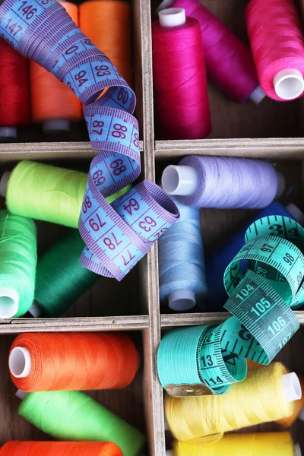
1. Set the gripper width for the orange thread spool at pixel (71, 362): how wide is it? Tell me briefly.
About 0.026 m, judging by the image.
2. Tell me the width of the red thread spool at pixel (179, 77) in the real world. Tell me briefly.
Probably around 0.024 m.
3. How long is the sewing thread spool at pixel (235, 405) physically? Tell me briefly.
It comes to about 0.061 m.
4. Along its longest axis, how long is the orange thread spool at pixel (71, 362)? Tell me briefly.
Somewhere around 0.058 m.
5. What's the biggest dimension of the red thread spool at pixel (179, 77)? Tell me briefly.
That's around 0.062 m.
